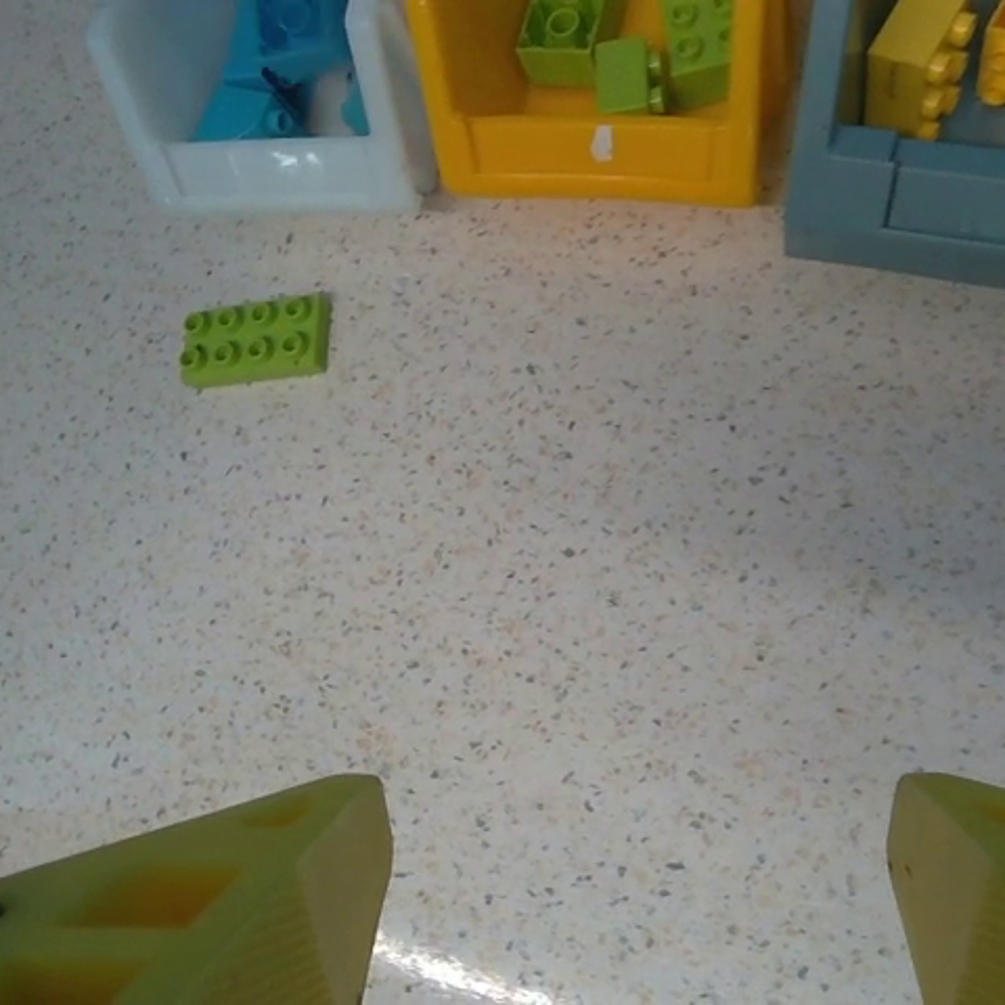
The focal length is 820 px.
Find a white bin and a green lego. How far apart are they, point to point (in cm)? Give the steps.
White bin: pixel (158, 51), depth: about 32.4 cm
Green lego: pixel (275, 340), depth: about 33.6 cm
Offset in the image plane: about 12.1 cm
Depth offset = 33.6 - 32.4 = 1.2 cm
Straight-line distance = sqrt(offset in the image plane^2 + depth offset^2) = sqrt(12.1^2 + 1.2^2) = 12.2 cm
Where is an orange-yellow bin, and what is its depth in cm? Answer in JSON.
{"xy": [511, 137], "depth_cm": 29.4}
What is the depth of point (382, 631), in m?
0.305
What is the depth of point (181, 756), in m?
0.311
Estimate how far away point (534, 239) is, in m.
0.331
